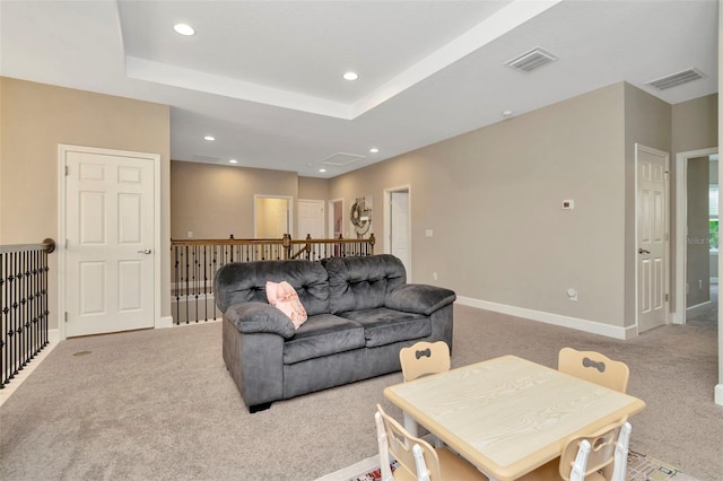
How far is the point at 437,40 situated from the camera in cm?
329

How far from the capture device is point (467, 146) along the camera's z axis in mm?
5695

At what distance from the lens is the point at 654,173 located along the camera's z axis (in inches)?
170

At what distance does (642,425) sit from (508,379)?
1.28 meters

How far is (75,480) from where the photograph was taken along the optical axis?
1.67 m

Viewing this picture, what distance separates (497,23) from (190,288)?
7.27 metres

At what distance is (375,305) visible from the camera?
11.3ft

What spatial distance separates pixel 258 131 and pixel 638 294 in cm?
558

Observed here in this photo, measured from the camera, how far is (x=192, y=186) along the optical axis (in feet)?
25.7

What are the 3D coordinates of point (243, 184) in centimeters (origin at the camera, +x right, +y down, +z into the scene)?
(-280, -133, 841)

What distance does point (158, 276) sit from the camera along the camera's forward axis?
4.33m

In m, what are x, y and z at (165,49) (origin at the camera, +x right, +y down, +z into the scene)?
(-1.91, -1.86, 3.45)

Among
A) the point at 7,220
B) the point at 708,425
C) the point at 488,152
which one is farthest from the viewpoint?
the point at 488,152

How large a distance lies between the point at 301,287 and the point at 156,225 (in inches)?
93.1

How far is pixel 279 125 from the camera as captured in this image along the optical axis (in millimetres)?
5297

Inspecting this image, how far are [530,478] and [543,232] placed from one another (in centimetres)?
393

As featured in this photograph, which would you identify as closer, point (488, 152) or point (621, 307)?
point (621, 307)

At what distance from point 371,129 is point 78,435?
4770 millimetres

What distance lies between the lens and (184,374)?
9.65ft

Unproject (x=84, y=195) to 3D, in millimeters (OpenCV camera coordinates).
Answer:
(-3117, -502, 3986)

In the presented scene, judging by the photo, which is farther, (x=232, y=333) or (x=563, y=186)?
(x=563, y=186)

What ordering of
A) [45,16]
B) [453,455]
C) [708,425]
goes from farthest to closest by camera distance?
[45,16] > [708,425] > [453,455]

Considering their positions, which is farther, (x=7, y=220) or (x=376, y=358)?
(x=7, y=220)
